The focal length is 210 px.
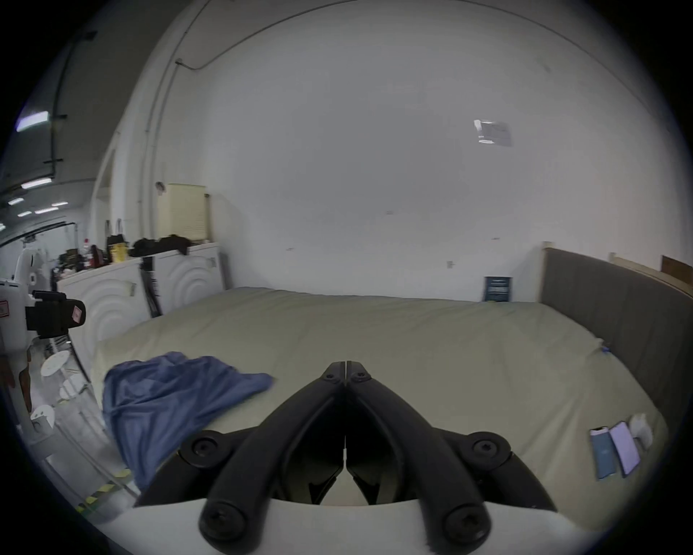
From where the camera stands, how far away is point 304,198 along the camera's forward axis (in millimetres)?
1219

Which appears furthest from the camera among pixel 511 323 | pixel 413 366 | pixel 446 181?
pixel 446 181

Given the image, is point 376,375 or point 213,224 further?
point 213,224

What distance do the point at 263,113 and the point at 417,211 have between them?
53.76 inches

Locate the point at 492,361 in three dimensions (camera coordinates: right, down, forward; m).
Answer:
(0.427, 0.245, 0.467)

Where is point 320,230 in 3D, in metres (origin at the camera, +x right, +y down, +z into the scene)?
(-0.163, -0.289, 1.234)

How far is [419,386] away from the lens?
43.6 centimetres

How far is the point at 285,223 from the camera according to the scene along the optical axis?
51.03 inches

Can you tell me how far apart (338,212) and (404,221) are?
0.387 metres

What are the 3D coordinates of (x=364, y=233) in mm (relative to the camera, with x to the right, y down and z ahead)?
(102, -252, 1162)

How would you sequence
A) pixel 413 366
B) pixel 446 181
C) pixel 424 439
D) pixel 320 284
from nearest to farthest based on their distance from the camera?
pixel 424 439 < pixel 413 366 < pixel 446 181 < pixel 320 284

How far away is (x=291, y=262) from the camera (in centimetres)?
134.2

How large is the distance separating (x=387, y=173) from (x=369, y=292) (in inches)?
27.71

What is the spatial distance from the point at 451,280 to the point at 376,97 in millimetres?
1203

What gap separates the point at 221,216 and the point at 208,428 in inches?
63.46

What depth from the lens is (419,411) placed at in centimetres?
36.1

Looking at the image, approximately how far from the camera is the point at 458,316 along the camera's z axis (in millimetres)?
792

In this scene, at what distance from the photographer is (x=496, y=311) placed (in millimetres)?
794

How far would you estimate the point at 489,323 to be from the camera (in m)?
0.688

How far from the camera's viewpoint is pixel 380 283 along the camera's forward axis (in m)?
1.196

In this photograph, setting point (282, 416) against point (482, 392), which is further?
point (482, 392)

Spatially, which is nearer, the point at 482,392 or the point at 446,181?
the point at 482,392

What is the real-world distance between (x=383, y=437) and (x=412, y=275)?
1.139 metres
